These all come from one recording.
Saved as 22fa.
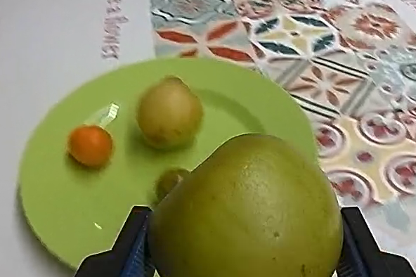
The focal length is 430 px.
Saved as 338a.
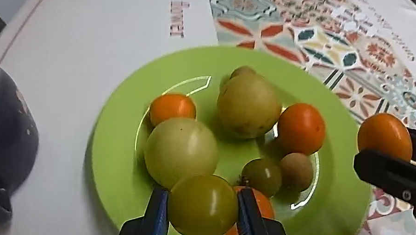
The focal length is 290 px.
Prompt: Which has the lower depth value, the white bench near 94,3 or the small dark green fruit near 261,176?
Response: Should be the small dark green fruit.

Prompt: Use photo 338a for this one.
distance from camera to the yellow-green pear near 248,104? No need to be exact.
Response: Approximately 20cm.

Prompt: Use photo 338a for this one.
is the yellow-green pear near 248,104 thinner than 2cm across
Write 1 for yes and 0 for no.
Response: 0

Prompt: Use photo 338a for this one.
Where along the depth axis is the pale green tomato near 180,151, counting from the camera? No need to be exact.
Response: Its depth is about 17cm.

